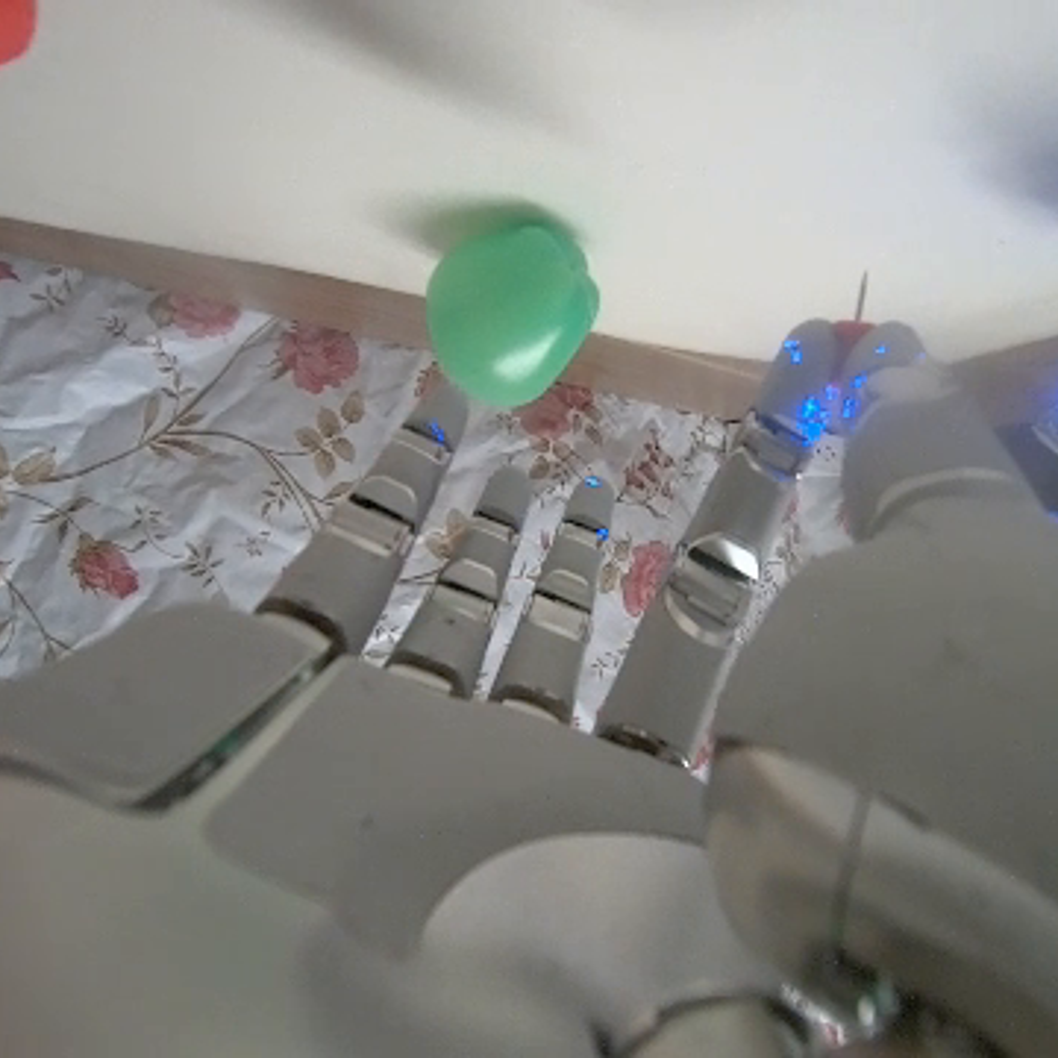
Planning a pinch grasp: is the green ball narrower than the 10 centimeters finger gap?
yes
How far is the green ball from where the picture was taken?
27.3 centimeters
